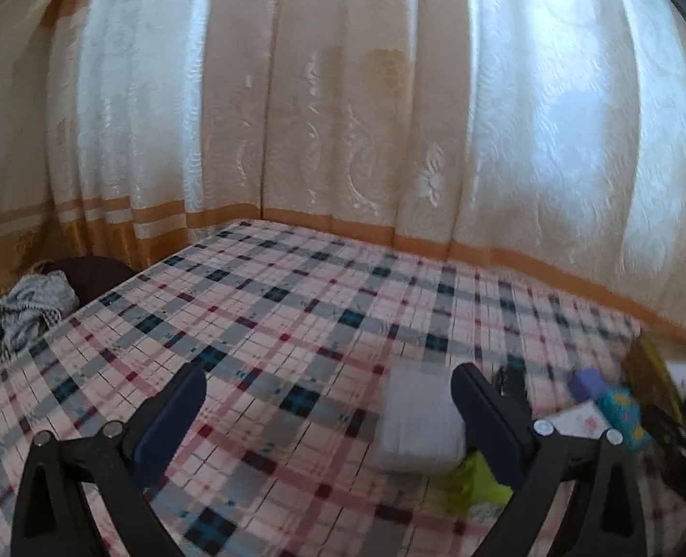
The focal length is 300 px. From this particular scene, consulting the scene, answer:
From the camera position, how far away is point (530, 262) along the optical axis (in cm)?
38.5

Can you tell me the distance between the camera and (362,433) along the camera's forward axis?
171mm

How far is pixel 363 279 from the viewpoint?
1.139 feet

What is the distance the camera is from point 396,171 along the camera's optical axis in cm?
38.5

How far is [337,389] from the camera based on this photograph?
0.665 ft

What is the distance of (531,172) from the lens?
1.107 ft

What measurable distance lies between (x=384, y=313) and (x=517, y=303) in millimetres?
188

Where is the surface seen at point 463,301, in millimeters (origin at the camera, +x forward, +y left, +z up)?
(325, -141, -27)

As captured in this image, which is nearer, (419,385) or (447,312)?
(419,385)

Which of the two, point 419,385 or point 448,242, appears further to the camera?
point 448,242

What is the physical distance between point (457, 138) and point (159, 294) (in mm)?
397

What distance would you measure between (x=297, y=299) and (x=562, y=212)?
1.248 ft

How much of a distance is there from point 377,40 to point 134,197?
52.3 cm

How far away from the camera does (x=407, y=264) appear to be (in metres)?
0.398

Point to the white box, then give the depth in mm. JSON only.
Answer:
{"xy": [416, 422], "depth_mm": 156}

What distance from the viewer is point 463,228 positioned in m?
0.380

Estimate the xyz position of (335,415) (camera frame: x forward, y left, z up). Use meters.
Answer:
(0.182, 0.005, -0.091)

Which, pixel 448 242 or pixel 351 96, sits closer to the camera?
pixel 351 96
